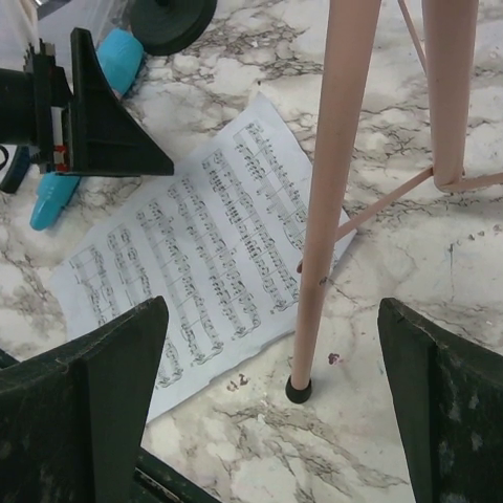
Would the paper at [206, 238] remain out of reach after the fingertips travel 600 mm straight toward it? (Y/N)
N

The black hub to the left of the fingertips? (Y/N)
Y

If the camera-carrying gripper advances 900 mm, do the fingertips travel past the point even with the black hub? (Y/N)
Y

